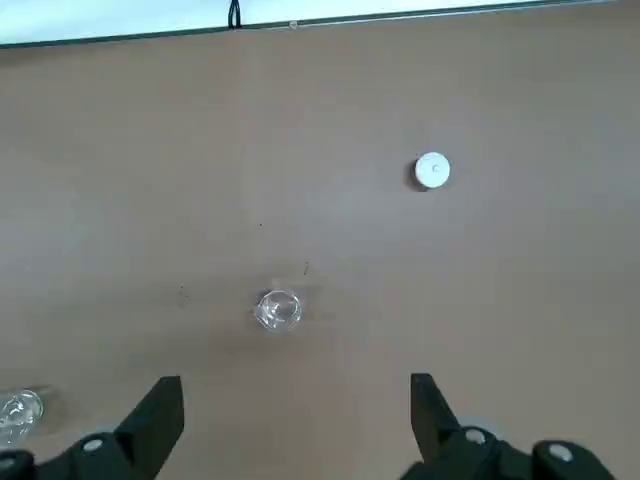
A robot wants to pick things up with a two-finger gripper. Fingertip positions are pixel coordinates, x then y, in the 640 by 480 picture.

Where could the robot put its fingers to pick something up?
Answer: [[417, 152], [439, 192]]

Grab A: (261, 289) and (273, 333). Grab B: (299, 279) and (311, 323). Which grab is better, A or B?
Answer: A

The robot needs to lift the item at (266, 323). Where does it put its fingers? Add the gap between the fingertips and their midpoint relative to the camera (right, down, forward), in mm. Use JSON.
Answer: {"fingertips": [[270, 284], [286, 326]], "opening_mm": 70, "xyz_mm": [-66, 99, 597]}

